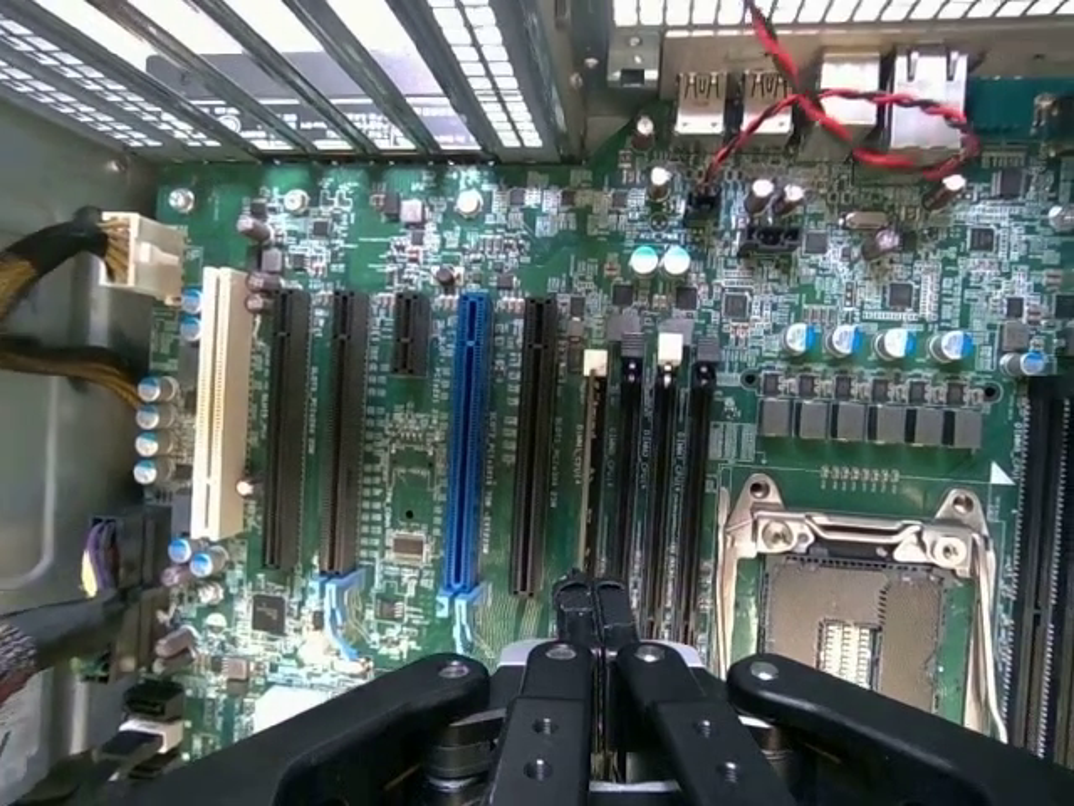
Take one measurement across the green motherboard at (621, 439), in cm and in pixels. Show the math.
Real size ≈ 23.8 cm
Endpoints: (248, 451), (1024, 427)
Apparent size = √((1024 - 248)² + (451 - 427)²) = 776 px
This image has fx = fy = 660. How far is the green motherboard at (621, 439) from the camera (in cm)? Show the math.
Depth = focal length × real size / apparent size = 660 × 23.8 / 776 = 20.2 cm
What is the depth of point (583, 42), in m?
0.171
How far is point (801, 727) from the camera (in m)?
0.094
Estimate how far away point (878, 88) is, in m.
0.166
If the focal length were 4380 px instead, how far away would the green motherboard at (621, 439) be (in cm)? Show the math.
Depth = focal length × real size / apparent size = 4380 × 23.8 / 776 = 134.3 cm
